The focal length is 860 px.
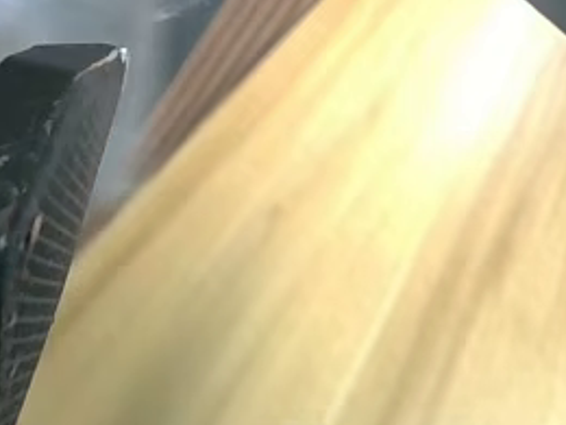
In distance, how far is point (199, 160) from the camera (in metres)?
0.32

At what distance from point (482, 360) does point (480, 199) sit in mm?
74

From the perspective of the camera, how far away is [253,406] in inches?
11.43

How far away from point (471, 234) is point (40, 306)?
11.77 inches

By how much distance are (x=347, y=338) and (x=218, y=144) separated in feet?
0.28

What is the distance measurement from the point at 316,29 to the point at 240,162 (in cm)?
8.7

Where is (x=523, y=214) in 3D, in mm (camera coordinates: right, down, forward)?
(106, 1, 382)

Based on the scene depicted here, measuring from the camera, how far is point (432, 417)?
31.4cm

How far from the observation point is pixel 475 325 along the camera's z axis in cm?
33.9

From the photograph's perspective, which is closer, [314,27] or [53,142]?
[53,142]

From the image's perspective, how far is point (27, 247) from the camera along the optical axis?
0.231 feet

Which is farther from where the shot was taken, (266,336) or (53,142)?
(266,336)

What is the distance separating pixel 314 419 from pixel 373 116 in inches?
5.26

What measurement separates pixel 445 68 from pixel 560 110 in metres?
0.07

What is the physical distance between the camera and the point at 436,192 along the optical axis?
364 mm

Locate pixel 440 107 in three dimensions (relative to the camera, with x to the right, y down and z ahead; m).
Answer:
(0.071, -0.048, 0.390)

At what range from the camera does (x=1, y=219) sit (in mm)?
67

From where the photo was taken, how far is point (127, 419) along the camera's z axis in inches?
10.72

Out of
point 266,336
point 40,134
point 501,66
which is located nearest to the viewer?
point 40,134

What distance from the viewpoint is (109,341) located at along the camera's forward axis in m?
0.28

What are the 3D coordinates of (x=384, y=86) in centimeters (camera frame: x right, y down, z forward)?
(4.4, -5.7, 38.1)

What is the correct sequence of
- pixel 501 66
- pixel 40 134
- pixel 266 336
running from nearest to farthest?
pixel 40 134, pixel 266 336, pixel 501 66
